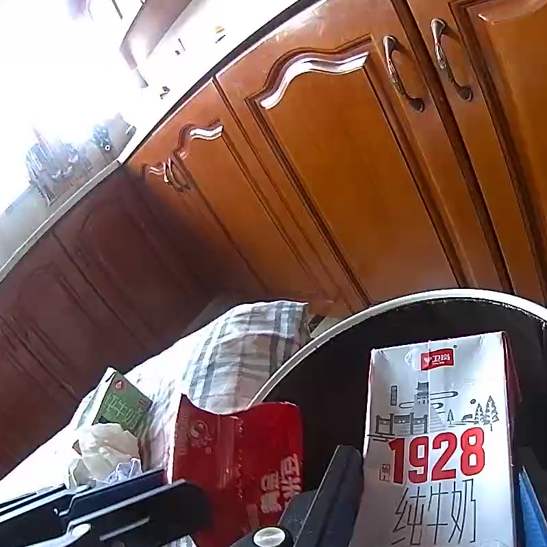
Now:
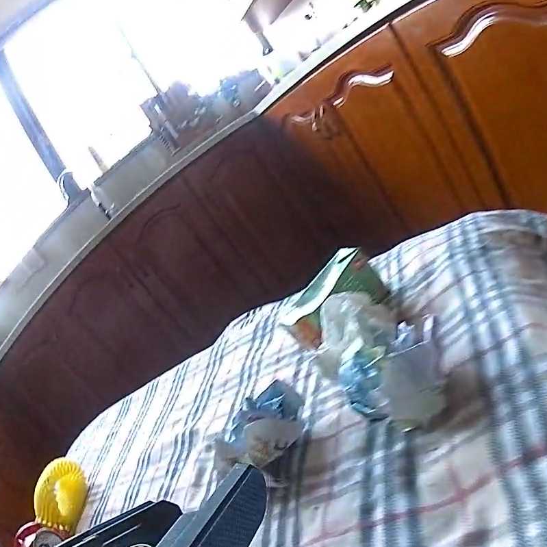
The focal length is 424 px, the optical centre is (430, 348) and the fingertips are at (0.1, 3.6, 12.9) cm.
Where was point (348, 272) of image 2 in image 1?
[111, 392]
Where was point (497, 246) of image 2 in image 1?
[224, 361]
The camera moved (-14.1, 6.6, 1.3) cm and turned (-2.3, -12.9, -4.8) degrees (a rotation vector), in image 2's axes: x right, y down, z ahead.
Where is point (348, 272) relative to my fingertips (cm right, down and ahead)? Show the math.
Match in image 1: (111, 392)
Lens distortion: too large to triangulate
Estimated depth ≈ 32.6 cm
Right of the camera ≈ -6.5 cm
Down from the camera ≈ -6.0 cm
From the fingertips = (right, down, depth) - fingertips = (-6.5, -6.0, 32.6) - (0.1, 3.6, 12.9) = (-6.6, -9.6, 19.7) cm
Between the fingers? no
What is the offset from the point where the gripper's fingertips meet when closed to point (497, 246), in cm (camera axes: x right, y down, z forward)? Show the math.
Match in image 1: (224, 361)
Lens distortion: too large to triangulate
Estimated depth ≈ 32.0 cm
Right of the camera ≈ 5.2 cm
Down from the camera ≈ -7.9 cm
From the fingertips = (right, down, depth) - fingertips = (5.2, -7.9, 32.0) - (0.1, 3.6, 12.9) = (5.1, -11.5, 19.1) cm
Between the fingers? no
